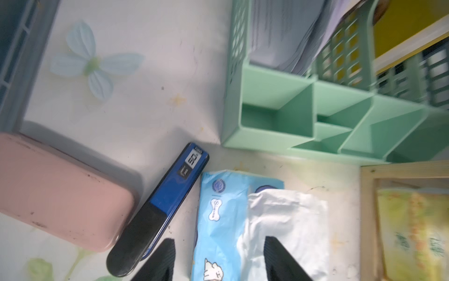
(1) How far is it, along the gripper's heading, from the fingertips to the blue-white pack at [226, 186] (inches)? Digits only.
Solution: 3.2
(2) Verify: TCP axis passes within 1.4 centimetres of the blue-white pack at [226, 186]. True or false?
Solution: False
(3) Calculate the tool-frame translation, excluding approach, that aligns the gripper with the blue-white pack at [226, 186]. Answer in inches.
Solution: right by 0.3 / down by 1.1
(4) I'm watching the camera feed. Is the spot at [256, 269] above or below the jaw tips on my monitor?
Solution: Below
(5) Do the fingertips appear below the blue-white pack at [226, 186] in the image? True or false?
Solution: True
